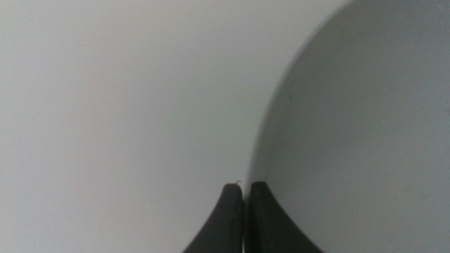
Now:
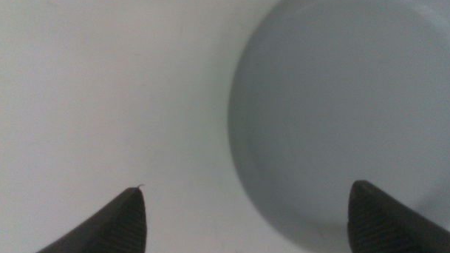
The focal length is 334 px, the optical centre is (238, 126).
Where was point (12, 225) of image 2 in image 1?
out of view
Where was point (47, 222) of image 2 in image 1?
out of view
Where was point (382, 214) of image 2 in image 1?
on the gripper
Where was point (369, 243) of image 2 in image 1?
on the gripper
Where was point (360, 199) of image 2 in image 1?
on the gripper
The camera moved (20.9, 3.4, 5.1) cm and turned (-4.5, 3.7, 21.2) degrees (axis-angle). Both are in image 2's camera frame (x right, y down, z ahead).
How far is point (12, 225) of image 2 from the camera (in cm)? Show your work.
Same point in image 1: out of view, so can't triangulate
Estimated depth ≈ 19.5 cm
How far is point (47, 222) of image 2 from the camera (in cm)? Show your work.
Same point in image 1: out of view, so can't triangulate
Estimated depth ≈ 19.8 cm
